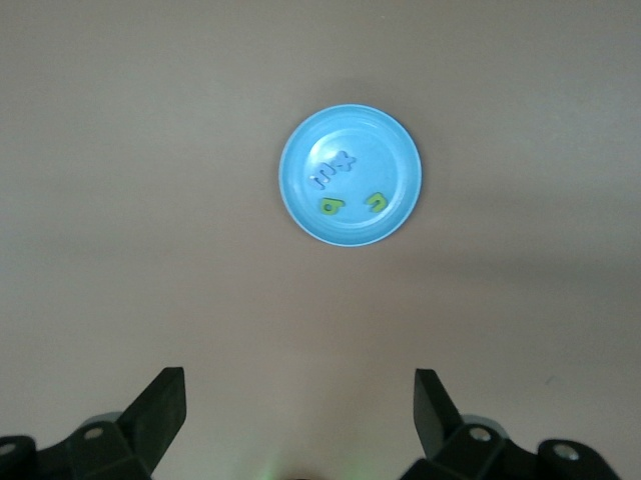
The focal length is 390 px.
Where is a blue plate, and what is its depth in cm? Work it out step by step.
Position in the image: (351, 162)
Edge pixels: (279, 175), (421, 175)
Apparent size = 421 - 279 = 142 px
Actual size ≈ 20.0 cm
Distance = focal length · actual size / apparent size = 390 · 20.0 / 142 = 54.9 cm
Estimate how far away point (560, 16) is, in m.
0.500
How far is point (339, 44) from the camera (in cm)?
53.3
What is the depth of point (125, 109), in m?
0.582
